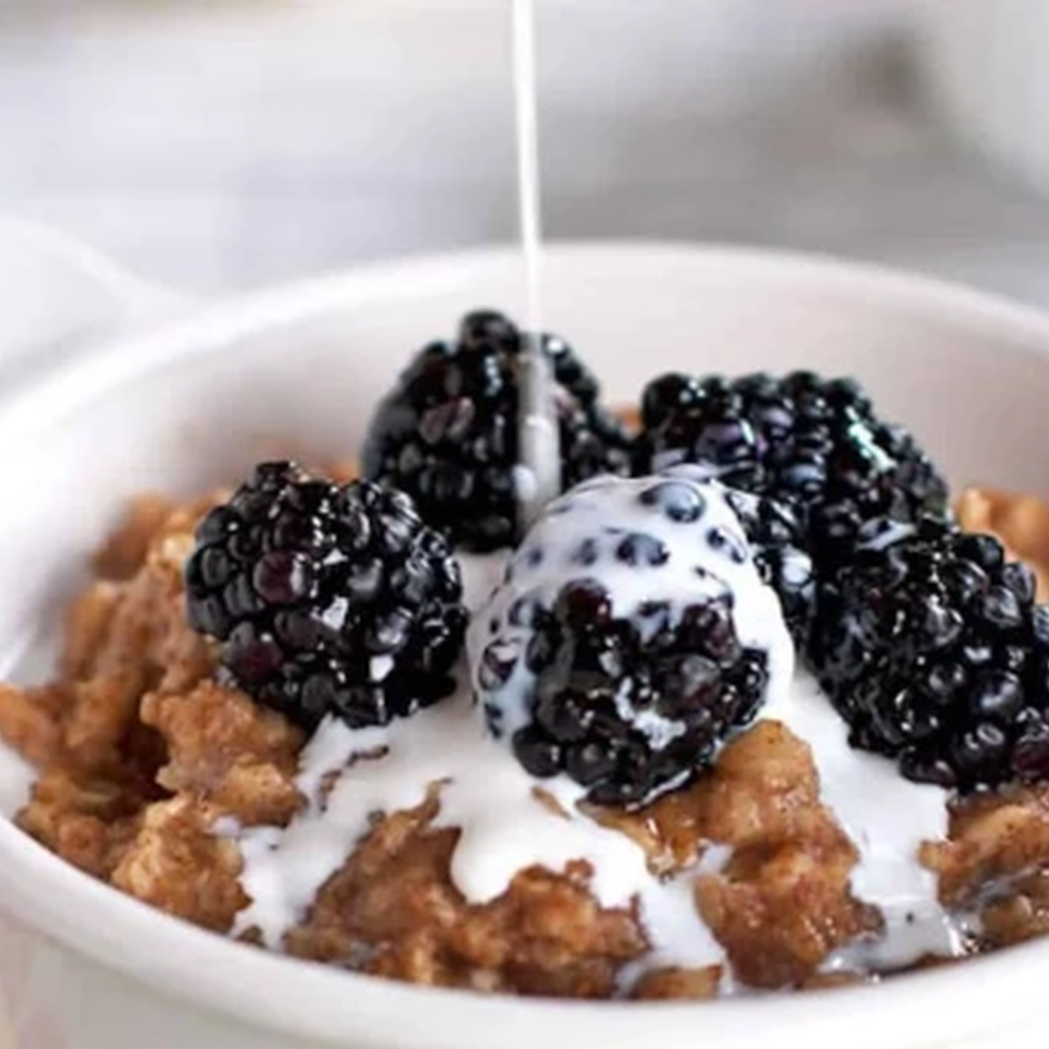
The distance from the camera to the blackberry at (629, 638) is 29 cm.
Relative to the camera, the point at (355, 864) sits at a depth of 30 cm.
Relative to the camera, the point at (721, 651) sits at a depth of 29 cm.
In the comparison between the point at (364, 928) and the point at (309, 400), the closer to the camera is the point at (364, 928).
Taking depth into account, the point at (309, 400) and the blackberry at (629, 638) are 9 cm apart.
Straight-line distance, the point at (721, 651) to the point at (364, 928): 3 cm.
